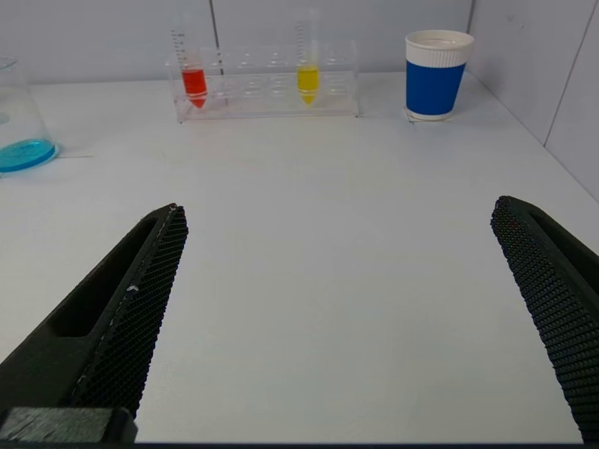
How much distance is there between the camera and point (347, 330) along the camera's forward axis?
262mm

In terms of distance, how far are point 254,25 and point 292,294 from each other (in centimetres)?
50.4

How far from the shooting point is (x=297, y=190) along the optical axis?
39.6 cm

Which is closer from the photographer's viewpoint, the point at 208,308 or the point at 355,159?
the point at 208,308

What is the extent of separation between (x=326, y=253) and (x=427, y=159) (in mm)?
183

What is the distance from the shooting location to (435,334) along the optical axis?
0.256m

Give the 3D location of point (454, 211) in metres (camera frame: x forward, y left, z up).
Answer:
(0.358, -0.138, 0.012)

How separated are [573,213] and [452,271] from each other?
0.461ft

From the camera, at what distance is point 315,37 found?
64.7cm

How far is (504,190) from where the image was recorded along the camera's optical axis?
379mm

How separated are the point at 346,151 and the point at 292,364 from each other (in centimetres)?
27.0

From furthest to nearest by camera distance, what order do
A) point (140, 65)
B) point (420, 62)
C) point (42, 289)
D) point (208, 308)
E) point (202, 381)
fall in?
point (140, 65) → point (420, 62) → point (42, 289) → point (208, 308) → point (202, 381)

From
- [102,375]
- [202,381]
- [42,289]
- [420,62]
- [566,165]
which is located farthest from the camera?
[420,62]

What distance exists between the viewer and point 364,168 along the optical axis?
16.61 inches

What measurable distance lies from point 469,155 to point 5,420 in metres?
0.448

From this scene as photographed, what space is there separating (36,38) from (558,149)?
75.9cm

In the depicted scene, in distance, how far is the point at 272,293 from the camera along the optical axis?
292 millimetres

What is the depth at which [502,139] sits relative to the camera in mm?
458

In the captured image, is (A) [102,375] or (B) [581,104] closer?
(A) [102,375]

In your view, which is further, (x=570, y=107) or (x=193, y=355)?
(x=570, y=107)

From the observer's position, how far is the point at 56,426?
0.197ft

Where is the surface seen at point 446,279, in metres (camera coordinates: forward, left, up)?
(0.293, -0.107, -0.040)

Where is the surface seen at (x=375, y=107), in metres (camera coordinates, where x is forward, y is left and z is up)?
(0.545, -0.102, 0.157)
